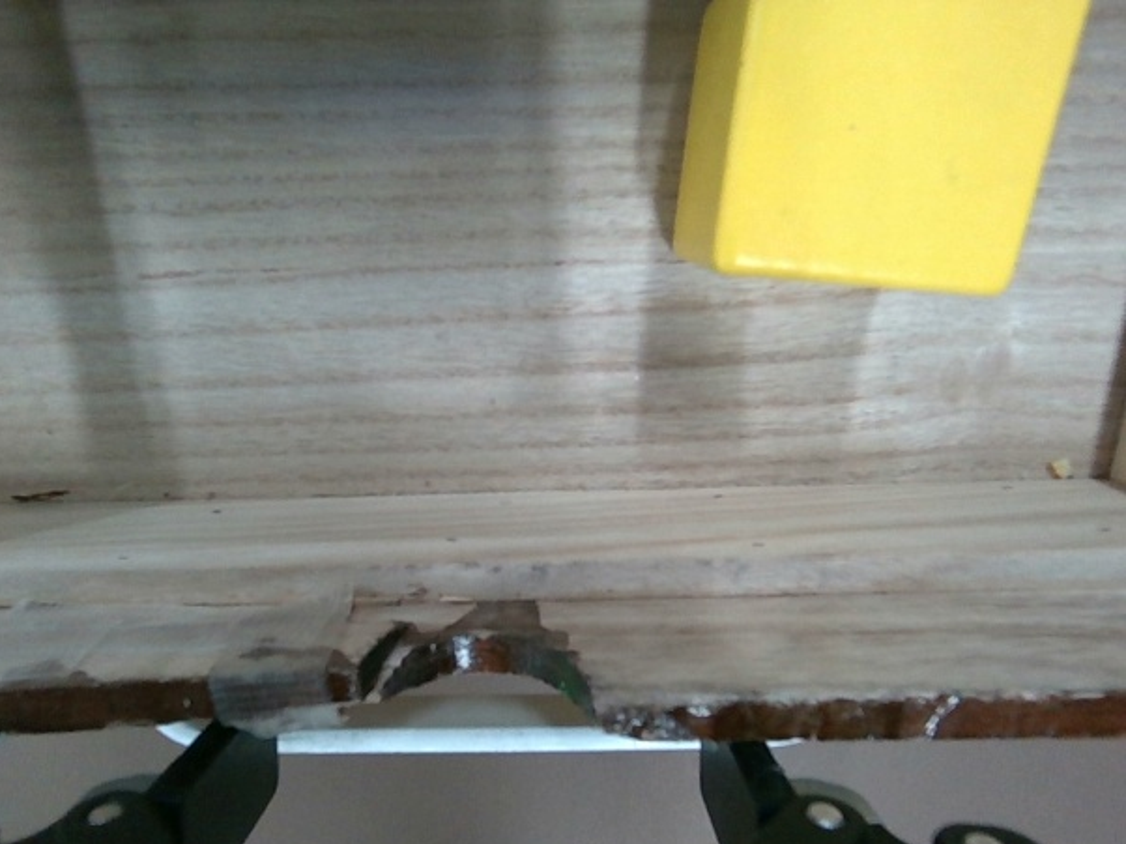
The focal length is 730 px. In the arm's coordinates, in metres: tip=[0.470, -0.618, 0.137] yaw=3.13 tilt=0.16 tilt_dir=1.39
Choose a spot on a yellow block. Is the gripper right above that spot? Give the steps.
Yellow block: at (870, 135)
Where the gripper would land: (487, 731)
Error right in the picture ≈ 0.066 m
Error up in the picture ≈ 0.120 m
Picture right, in the arm's axes = (cos(yaw), sin(yaw)) = (cos(3.13), sin(3.13)) = (-1.000, 0.012)
Picture up, in the arm's axes = (-sin(yaw), cos(yaw)) = (-0.012, -1.000)
Move = error right × picture right + error up × picture up = 0.066 × (-1.000, 0.012) + 0.120 × (-0.012, -1.000) = (-0.067, -0.119) m
Goal = tip + move = (0.470, -0.618) + (-0.067, -0.119) = (0.403, -0.737) m
Distance to move = √((-0.067)² + (-0.119)²) = 0.137 m
Lined up (within 0.02 m)? 0.137 ≥ 0.02, so no
